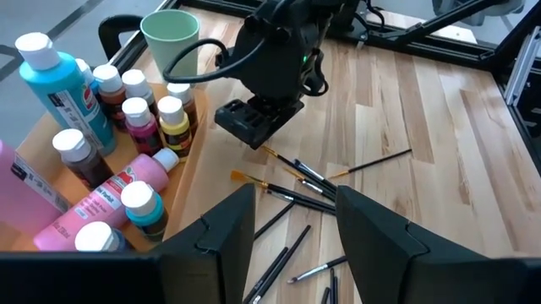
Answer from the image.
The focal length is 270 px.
<question>Would a hand coming straight in from the left edge of the frame pass the green cup @ (x=170, y=26)'s horizontal position before reaching the white cap @ (x=35, y=46)'s?</question>
<answer>no</answer>
<question>Sorting items by how far they are from the camera, farthest first, does the green cup @ (x=170, y=26) come after the blue bottle @ (x=49, y=71)?</question>
<answer>no</answer>
<question>To touch the green cup @ (x=170, y=26), would the camera have to travel farther than the blue bottle @ (x=49, y=71) is from it?</question>
<answer>yes</answer>
<question>To move the view from the white cap @ (x=35, y=46) over to the green cup @ (x=170, y=26), should the frame pan left or right?</question>
<answer>right</answer>
<question>If this photo were printed as a transparency, would the blue bottle @ (x=49, y=71) appear on the left or right when viewed face-down?</question>
<answer>right</answer>
